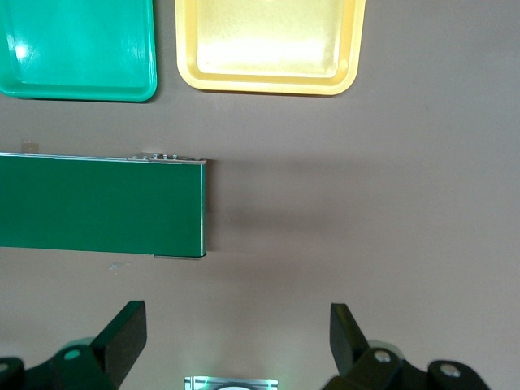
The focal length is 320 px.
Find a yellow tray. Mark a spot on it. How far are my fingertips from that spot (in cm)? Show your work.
Where the fingertips would meet: pixel (241, 310), depth ≈ 16.4 cm
Yellow tray: pixel (280, 46), depth ≈ 47.5 cm
Ahead = object depth − fingertip depth = 47.5 − 16.4 = 31.1 cm
Right of the fingertips ≈ 3.9 cm
Down from the fingertips ≈ -28.7 cm
Total distance = √(ahead² + right² + down²) = √(31.1² + 3.9² + (-28.7)²) = 42.5 cm
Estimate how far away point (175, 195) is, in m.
0.474
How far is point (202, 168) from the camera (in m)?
0.467
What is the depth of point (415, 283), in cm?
58.7
